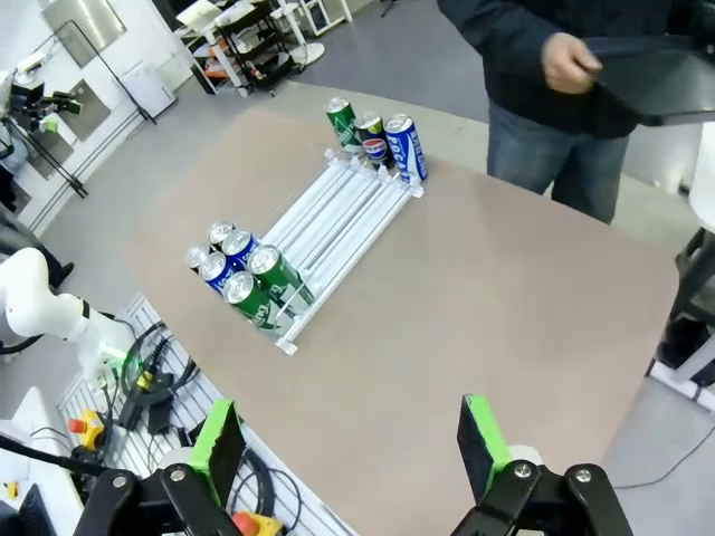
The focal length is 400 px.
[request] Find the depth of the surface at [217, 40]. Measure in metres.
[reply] 2.61
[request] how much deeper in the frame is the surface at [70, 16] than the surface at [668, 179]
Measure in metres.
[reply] 1.10
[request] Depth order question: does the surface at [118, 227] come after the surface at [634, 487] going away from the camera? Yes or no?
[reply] yes
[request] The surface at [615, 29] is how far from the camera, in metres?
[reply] 0.44
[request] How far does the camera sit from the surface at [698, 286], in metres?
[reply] 1.03
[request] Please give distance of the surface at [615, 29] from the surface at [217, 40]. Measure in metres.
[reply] 2.99
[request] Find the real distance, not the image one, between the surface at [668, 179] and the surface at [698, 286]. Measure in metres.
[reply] 0.79
